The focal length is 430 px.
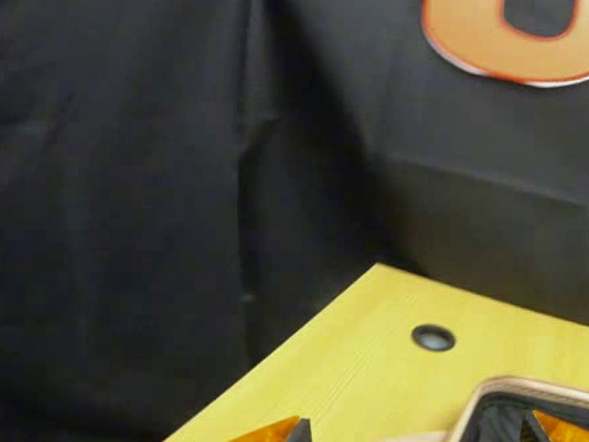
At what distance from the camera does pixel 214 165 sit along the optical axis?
0.621 metres

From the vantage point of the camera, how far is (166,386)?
664 millimetres

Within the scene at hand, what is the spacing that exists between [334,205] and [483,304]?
0.278 meters

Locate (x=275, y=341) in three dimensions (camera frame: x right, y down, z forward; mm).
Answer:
(-43, 242, 733)

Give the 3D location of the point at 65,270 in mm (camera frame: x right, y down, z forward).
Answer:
(-347, 71, 554)

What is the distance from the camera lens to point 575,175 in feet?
1.394

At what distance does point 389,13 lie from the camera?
50.4 centimetres

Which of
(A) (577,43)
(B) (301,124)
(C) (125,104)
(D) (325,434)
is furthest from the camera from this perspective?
(B) (301,124)

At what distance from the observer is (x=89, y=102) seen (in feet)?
1.640

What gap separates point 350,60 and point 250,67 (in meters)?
0.156

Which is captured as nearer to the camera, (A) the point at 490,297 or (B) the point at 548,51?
(B) the point at 548,51

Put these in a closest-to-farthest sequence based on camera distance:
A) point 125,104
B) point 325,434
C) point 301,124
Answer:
point 325,434
point 125,104
point 301,124

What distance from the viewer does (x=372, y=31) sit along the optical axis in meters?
0.518

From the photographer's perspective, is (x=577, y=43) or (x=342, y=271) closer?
(x=577, y=43)

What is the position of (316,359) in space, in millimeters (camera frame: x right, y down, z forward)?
(15, 148, 382)

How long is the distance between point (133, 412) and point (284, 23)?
0.749m

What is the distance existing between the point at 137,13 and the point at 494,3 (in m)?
0.471

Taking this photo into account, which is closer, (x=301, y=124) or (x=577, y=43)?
(x=577, y=43)

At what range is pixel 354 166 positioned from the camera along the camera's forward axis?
598mm

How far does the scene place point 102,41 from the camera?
18.77 inches

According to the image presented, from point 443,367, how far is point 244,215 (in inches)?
16.72

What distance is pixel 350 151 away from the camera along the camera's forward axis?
592 millimetres

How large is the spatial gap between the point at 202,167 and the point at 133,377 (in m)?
0.402
